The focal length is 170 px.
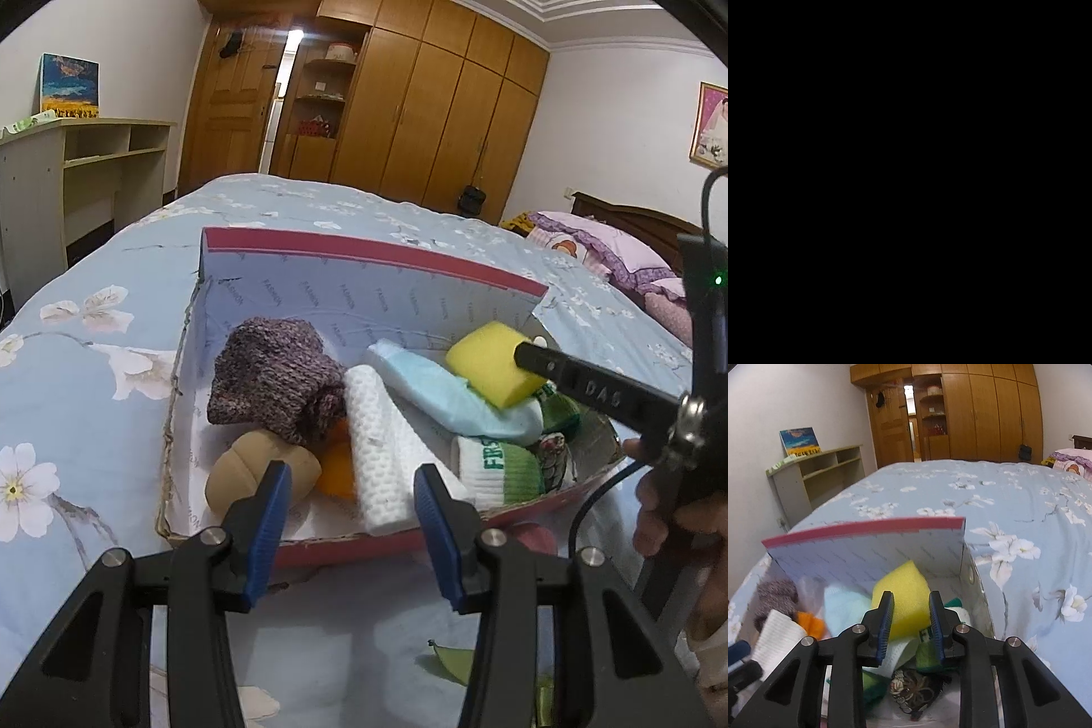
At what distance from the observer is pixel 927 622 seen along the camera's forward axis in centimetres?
11.9

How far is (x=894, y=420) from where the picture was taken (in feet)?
8.022

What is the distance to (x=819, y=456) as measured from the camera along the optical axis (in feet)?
4.453

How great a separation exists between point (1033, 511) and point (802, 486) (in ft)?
4.583

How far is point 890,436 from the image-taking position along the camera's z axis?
8.785 ft

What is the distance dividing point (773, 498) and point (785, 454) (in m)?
0.449

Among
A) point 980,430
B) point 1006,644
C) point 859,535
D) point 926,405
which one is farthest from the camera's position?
point 926,405

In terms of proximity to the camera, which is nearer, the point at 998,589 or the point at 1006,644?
the point at 1006,644

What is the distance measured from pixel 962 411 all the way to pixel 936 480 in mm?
2314

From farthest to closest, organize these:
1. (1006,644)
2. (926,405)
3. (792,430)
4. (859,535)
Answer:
(926,405)
(792,430)
(859,535)
(1006,644)

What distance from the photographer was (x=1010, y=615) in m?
0.145

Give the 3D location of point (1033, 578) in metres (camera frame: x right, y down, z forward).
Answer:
(0.153, 0.039, 0.170)

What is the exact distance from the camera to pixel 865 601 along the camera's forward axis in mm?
167

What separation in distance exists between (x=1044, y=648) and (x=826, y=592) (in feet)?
0.816

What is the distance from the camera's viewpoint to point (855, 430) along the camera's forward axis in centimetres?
226.4

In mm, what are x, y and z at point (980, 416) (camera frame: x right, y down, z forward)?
(1052, -1988, 1898)

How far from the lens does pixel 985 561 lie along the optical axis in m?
0.215

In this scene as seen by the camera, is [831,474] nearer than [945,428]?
Yes

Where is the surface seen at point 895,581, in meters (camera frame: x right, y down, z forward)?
(-0.012, 0.030, 0.143)

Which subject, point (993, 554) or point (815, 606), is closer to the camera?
point (815, 606)

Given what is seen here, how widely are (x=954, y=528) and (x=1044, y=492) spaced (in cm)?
58.9

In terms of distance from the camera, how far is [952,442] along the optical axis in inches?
89.66

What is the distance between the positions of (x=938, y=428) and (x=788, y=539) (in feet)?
10.260
